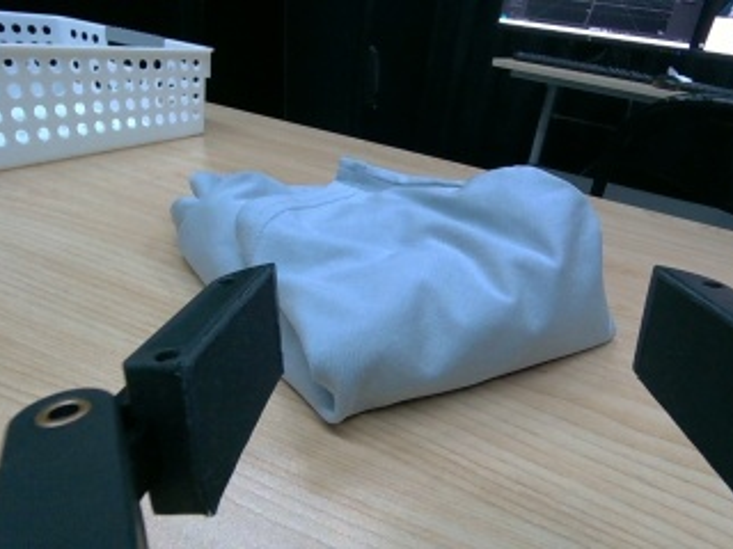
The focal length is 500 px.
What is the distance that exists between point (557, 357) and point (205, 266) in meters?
0.171

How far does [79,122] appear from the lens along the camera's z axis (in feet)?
1.310

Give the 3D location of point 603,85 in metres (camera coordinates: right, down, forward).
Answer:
(0.657, -0.525, 1.324)

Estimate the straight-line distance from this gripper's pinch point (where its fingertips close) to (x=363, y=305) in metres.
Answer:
0.069

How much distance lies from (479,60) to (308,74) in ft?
2.769

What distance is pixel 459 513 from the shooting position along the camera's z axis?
0.144 metres

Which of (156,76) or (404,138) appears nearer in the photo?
(156,76)

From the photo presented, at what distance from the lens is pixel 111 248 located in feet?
0.924

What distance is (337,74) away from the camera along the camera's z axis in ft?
5.260

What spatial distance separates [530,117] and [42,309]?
2.133m

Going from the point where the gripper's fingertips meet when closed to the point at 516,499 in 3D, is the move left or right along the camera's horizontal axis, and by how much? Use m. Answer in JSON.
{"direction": "right", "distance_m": 0.027}

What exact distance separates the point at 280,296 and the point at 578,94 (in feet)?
6.432

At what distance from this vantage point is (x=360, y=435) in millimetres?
170

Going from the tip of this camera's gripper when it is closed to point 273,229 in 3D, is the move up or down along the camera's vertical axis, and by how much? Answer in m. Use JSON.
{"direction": "up", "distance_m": 0.025}

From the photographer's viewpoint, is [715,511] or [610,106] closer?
[715,511]

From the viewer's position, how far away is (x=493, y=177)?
233 mm

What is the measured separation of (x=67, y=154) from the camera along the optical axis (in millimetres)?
401

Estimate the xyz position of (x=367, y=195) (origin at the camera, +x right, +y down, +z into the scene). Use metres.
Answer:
(0.001, -0.042, 0.269)

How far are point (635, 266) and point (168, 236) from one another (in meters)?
0.315

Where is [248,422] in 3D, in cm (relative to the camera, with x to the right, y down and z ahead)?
(-2.0, 2.5, 8.7)

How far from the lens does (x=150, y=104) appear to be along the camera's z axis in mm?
451

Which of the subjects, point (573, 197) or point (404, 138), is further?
point (404, 138)

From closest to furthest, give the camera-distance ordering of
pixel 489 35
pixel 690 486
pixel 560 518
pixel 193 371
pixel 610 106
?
pixel 193 371 → pixel 560 518 → pixel 690 486 → pixel 610 106 → pixel 489 35

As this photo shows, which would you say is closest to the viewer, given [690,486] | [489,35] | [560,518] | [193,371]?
[193,371]

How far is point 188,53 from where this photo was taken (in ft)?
1.535

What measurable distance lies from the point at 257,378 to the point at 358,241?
5.05 inches

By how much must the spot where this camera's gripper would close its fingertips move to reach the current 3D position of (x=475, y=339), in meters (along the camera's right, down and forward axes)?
(0.022, 0.018, 0.072)
